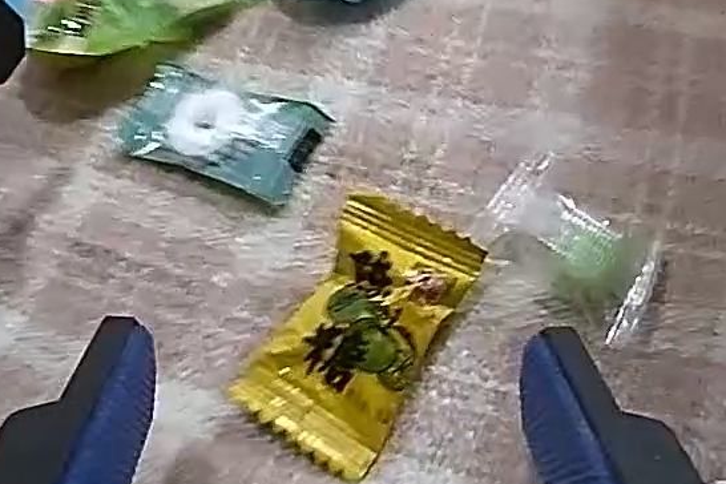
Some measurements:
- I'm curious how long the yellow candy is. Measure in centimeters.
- about 5cm
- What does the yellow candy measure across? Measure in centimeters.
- about 2cm
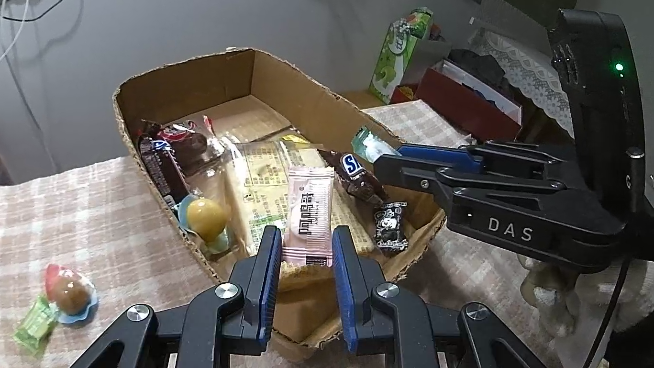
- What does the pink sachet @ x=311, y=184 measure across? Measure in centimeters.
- about 2cm
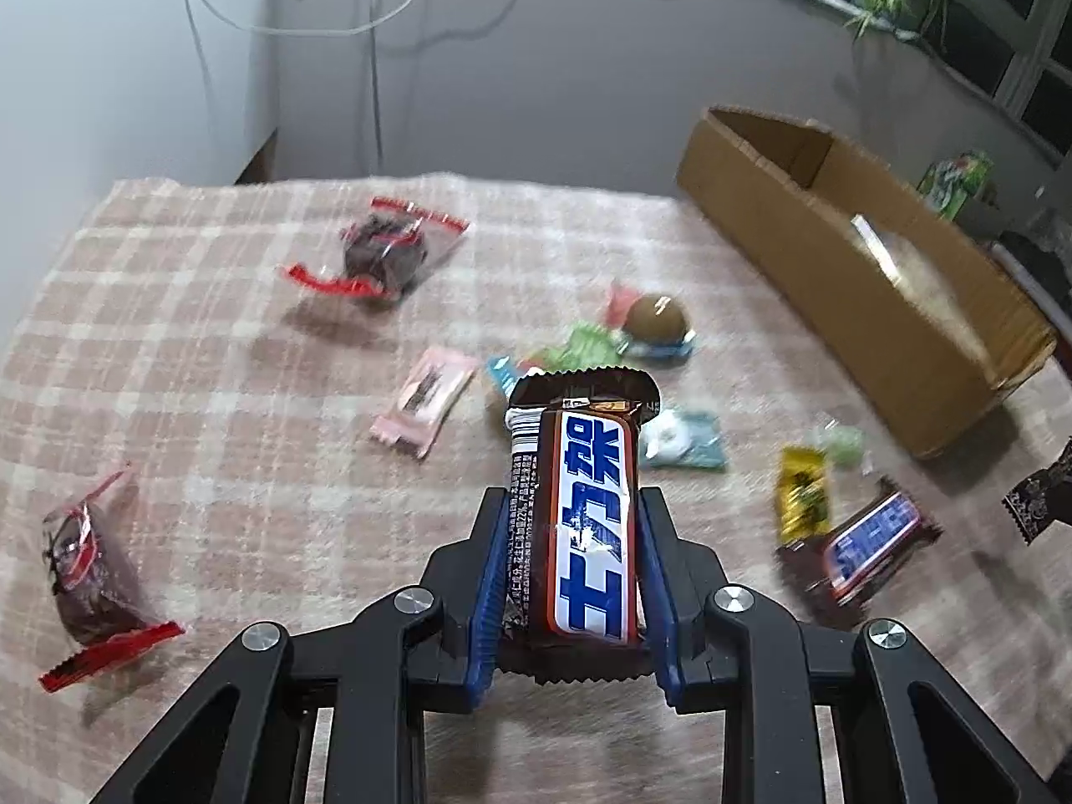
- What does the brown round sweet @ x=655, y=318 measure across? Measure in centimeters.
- about 3cm
